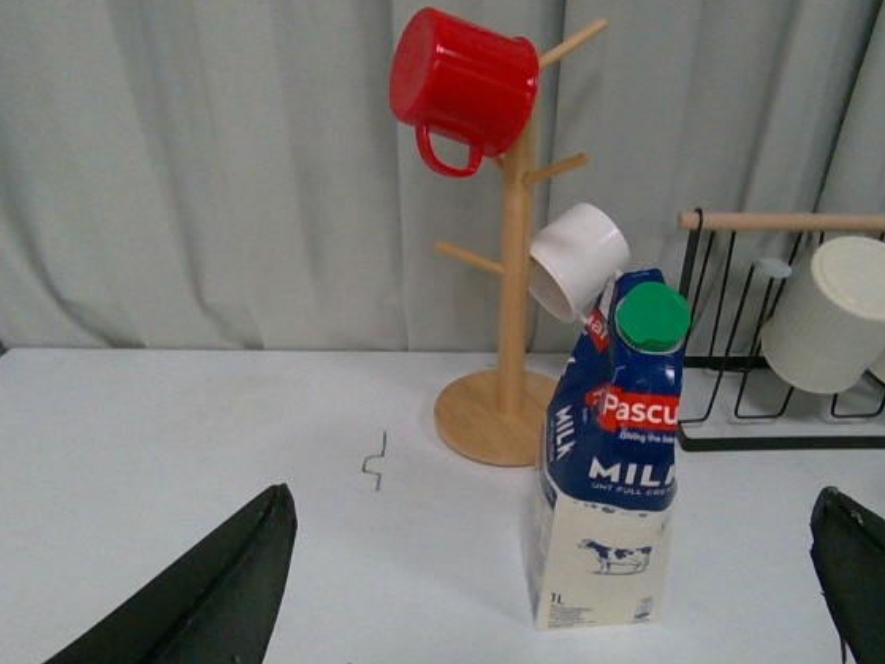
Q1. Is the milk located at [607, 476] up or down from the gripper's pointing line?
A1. Down

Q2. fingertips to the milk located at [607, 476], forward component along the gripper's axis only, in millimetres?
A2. 148 mm

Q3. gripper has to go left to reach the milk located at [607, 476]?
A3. No

